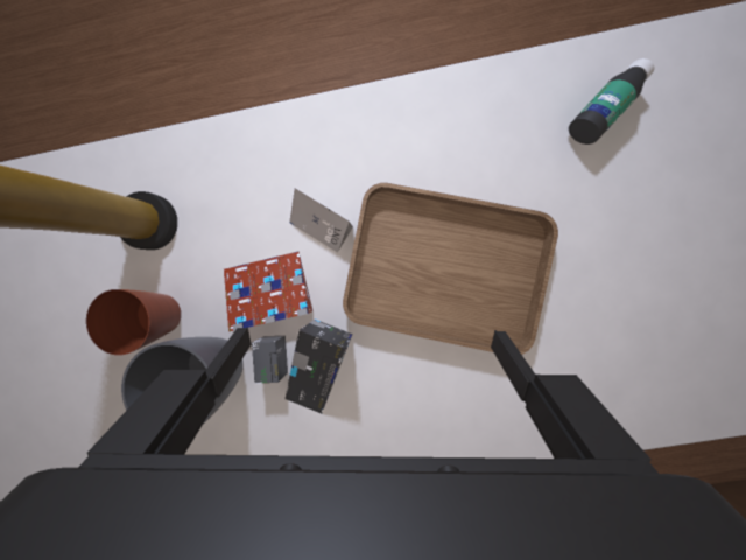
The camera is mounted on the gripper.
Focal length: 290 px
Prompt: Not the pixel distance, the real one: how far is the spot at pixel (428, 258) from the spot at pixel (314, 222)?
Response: Approximately 18.1 cm

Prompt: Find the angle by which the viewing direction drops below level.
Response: Approximately 87 degrees

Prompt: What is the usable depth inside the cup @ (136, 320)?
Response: Approximately 7.0 cm

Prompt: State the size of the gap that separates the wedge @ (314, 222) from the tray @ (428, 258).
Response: Approximately 0.9 cm

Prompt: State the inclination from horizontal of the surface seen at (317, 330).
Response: Approximately 89 degrees

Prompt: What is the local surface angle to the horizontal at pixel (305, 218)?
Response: Approximately 47 degrees

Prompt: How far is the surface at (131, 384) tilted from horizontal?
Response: Approximately 87 degrees

